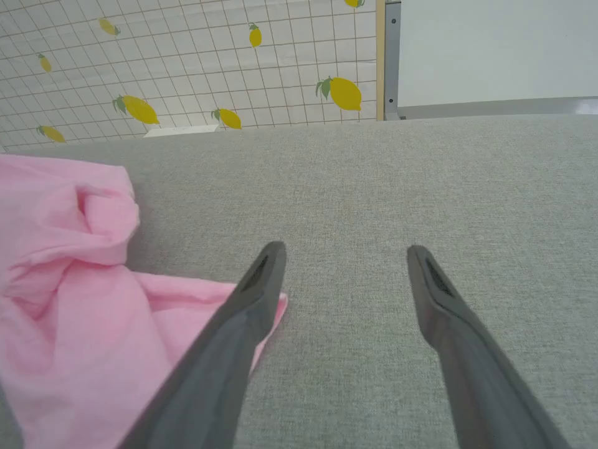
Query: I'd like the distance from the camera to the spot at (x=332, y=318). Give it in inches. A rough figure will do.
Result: About 7 inches from the camera.
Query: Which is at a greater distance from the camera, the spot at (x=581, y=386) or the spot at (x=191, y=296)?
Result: The spot at (x=191, y=296) lies farther out.
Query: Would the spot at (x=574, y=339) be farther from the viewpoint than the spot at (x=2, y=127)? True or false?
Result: false
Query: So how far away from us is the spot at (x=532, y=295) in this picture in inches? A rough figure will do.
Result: Close to 6 inches.
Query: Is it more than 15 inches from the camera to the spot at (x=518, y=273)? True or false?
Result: false
